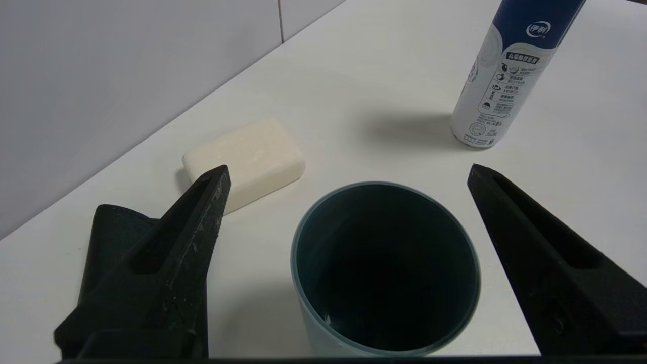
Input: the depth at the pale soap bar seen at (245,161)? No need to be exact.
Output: 261 mm
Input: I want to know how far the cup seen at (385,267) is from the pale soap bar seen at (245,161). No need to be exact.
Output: 144 mm
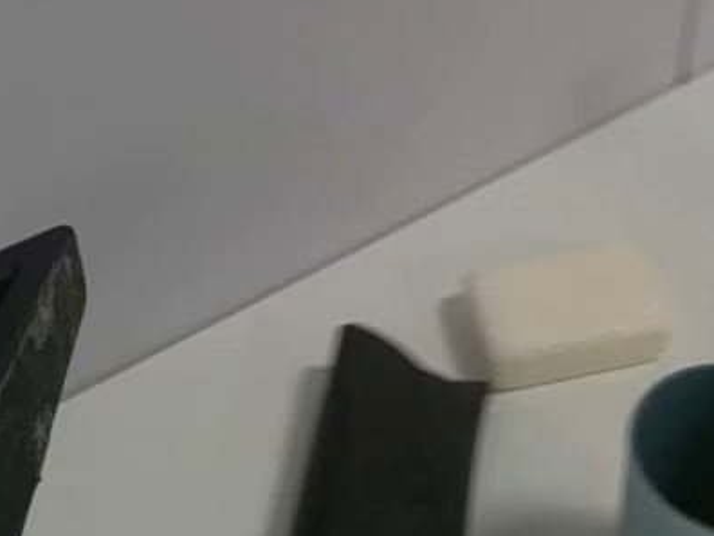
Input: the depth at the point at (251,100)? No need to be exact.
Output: 522 mm
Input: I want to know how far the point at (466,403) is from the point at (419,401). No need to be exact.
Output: 25 mm
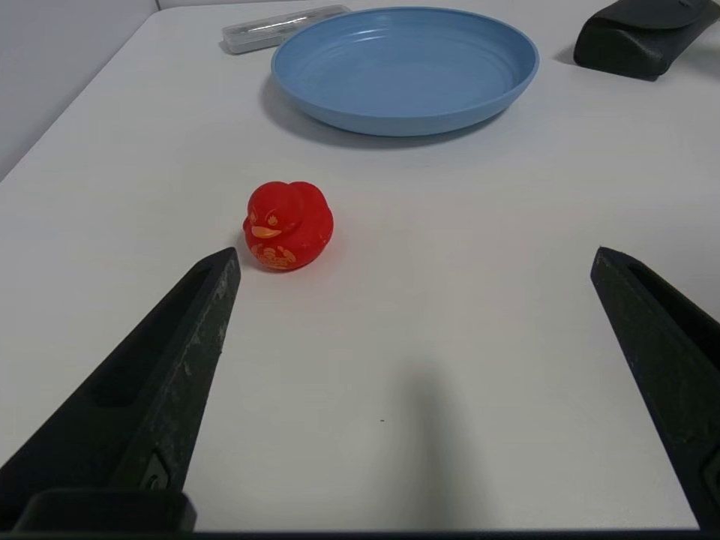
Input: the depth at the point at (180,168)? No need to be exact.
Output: 325 mm
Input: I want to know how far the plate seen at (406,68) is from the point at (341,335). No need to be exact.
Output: 268 mm
